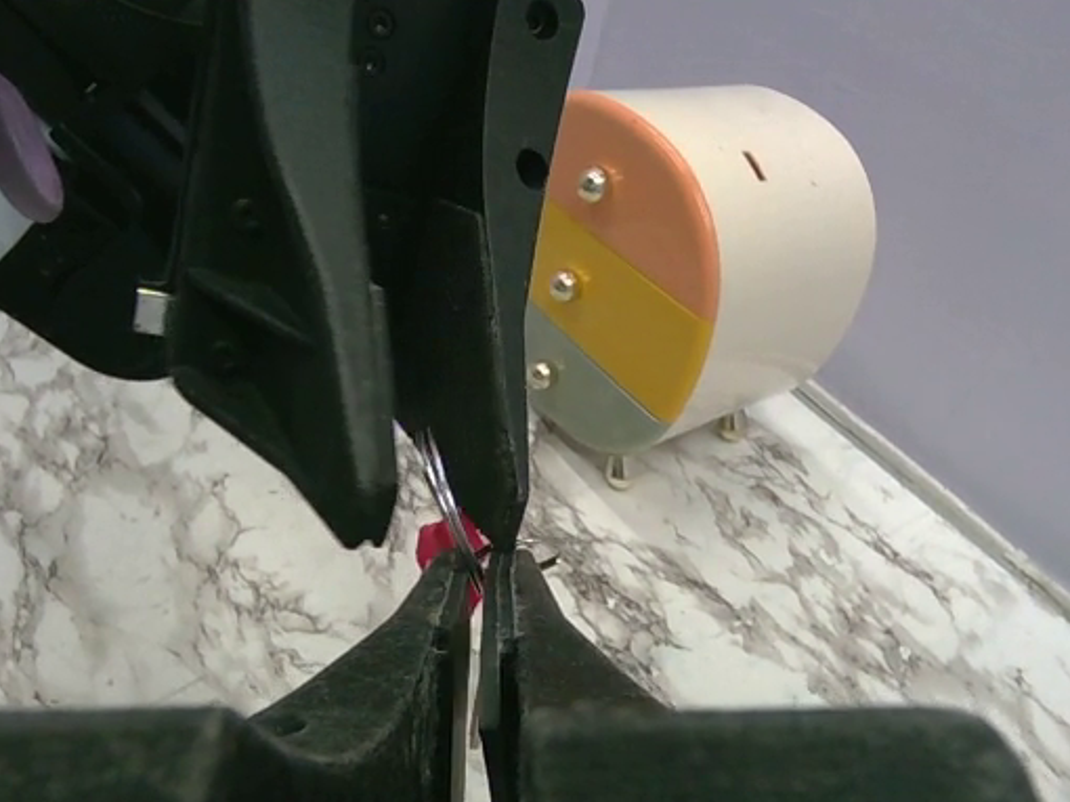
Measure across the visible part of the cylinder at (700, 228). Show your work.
Real size: about 22.1 cm
Endpoints: (700, 89), (700, 423)
Size in the image = 423 - 89 = 334 px
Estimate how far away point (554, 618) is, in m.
0.107
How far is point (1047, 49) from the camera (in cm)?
55.0
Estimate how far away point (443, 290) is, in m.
0.174
